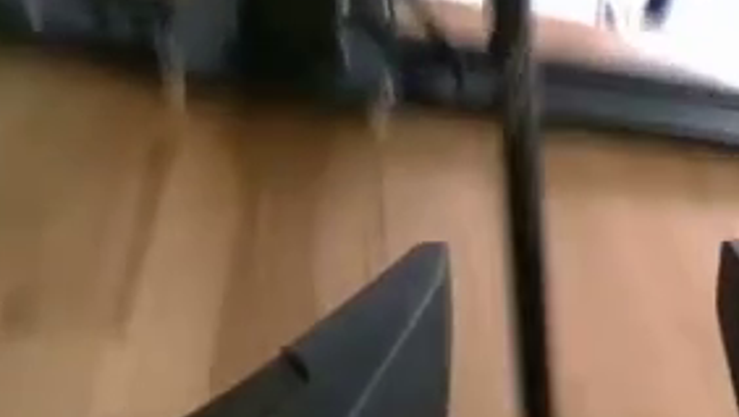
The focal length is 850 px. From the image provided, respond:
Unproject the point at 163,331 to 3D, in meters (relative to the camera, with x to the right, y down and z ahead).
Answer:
(-0.075, 0.045, 0.342)

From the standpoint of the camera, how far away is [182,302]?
1.163 ft

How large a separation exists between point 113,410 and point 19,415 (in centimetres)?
2.8

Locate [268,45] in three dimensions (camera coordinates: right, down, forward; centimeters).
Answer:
(-5.3, -8.8, 46.8)

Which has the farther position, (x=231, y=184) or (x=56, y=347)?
(x=231, y=184)

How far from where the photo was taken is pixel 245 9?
472mm

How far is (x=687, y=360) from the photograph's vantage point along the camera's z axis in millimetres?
370

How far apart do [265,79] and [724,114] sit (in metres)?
0.289

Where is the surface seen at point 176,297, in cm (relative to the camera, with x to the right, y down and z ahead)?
(-7.3, 3.4, 35.5)

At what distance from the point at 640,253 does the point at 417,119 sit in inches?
5.81

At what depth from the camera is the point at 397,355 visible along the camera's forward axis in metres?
0.075

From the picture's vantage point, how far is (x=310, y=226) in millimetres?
401

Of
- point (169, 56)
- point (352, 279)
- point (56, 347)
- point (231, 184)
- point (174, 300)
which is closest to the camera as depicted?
point (56, 347)

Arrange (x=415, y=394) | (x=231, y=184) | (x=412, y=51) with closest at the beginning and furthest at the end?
(x=415, y=394)
(x=231, y=184)
(x=412, y=51)

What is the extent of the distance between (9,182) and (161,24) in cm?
12.5

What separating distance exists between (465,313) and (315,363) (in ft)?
0.994

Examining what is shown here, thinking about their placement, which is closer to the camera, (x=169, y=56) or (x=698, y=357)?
(x=698, y=357)

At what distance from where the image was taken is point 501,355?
1.173 feet

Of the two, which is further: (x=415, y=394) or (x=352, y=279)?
(x=352, y=279)

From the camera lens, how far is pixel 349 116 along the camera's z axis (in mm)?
475

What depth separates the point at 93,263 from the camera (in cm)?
36.4

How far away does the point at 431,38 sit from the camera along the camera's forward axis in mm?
511
